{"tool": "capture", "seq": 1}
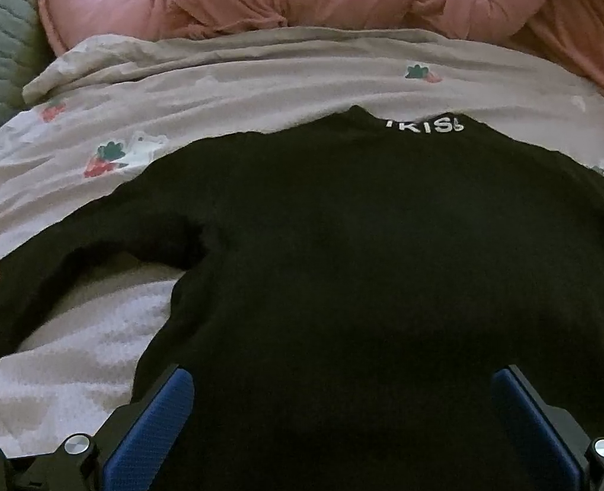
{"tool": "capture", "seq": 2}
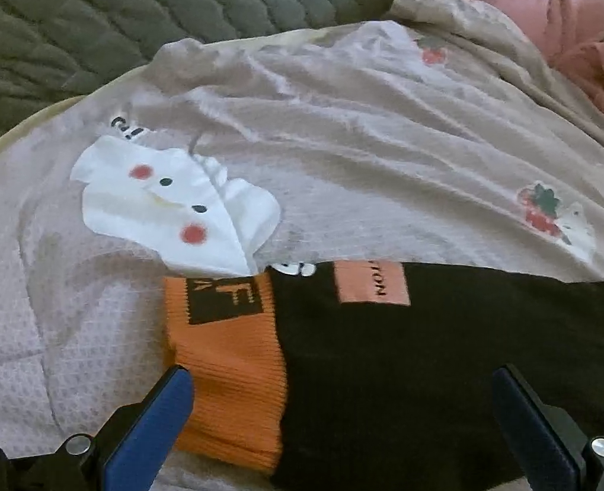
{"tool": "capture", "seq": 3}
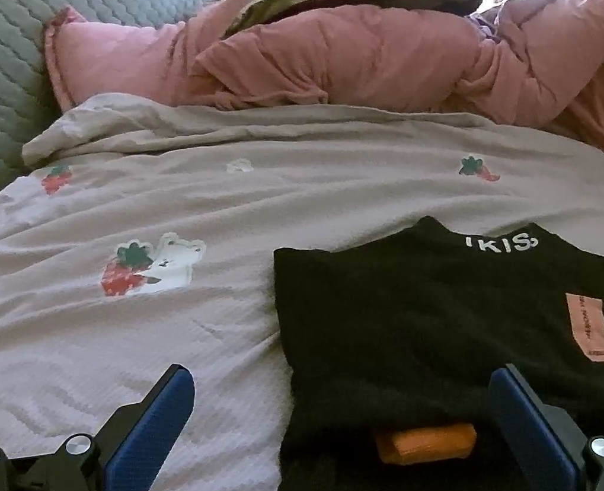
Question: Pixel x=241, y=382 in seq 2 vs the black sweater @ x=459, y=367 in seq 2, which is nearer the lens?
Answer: pixel x=241, y=382 in seq 2

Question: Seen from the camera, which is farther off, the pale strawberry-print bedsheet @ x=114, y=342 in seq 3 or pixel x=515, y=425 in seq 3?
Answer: the pale strawberry-print bedsheet @ x=114, y=342 in seq 3

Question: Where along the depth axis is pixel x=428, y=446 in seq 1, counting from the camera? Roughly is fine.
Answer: 15cm

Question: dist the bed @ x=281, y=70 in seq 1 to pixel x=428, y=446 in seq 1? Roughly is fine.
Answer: 50cm

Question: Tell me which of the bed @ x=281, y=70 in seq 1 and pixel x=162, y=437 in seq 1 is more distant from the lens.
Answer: the bed @ x=281, y=70 in seq 1

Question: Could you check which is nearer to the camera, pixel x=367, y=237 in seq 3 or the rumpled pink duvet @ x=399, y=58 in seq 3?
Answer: pixel x=367, y=237 in seq 3

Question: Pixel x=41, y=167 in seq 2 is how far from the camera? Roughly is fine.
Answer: 19cm

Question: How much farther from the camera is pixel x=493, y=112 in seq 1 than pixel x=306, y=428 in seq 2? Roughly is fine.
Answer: 28cm

